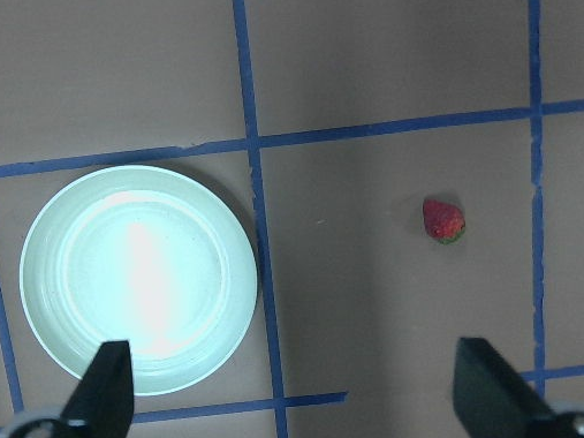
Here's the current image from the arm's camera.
What's the camera's distance to the small red green-capped strawberry?
A) 108 millimeters B) 436 millimeters C) 54 millimeters D) 217 millimeters
-> B)
right shift needed to reach the small red green-capped strawberry?
A) Yes B) No
-> A)
